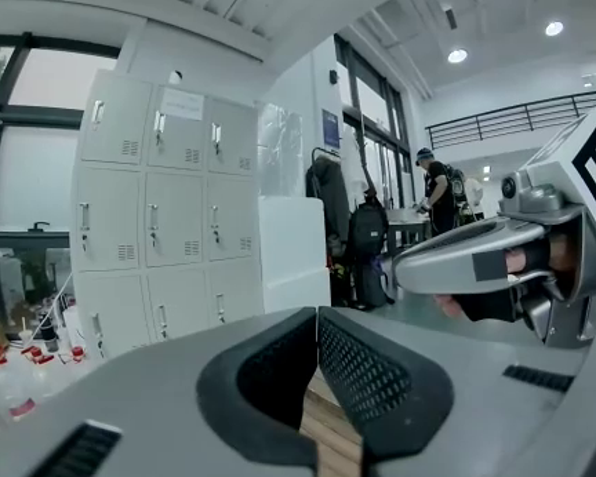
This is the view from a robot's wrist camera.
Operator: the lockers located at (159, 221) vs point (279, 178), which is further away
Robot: Point (279, 178).
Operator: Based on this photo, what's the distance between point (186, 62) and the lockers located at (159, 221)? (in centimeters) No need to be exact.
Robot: 133 centimeters.
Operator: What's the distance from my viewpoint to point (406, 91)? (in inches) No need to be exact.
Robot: 181 inches.
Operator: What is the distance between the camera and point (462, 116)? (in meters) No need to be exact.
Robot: 4.50 meters.
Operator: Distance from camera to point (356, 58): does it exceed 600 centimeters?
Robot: No.
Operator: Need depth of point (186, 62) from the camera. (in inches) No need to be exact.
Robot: 47 inches.
